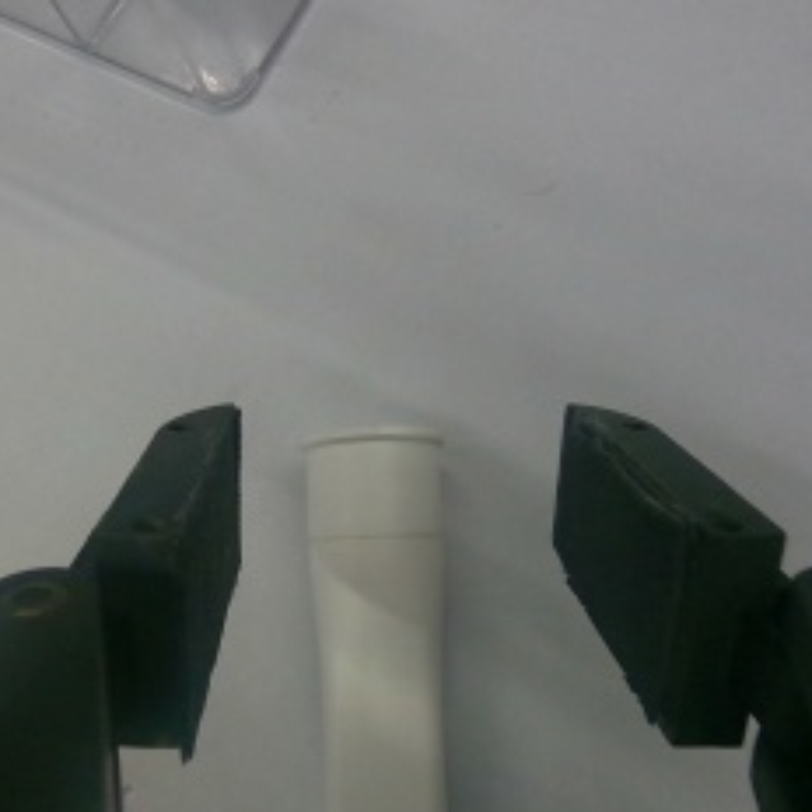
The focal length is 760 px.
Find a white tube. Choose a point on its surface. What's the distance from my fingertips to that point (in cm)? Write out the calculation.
Where the fingertips would meet: at (391, 463), depth ≈ 11.2 cm
White tube: at (379, 631), depth ≈ 14.2 cm
Ahead = object depth − fingertip depth = 14.2 − 11.2 = 3.0 cm
Right of the fingertips ≈ 0.0 cm
Down from the fingertips ≈ 3.3 cm
Straight-line distance = √(ahead² + right² + down²) = √(3.0² + 0.0² + 3.3²) = 4.5 cm
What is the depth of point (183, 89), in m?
0.179
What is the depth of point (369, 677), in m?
0.141
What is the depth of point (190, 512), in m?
0.077
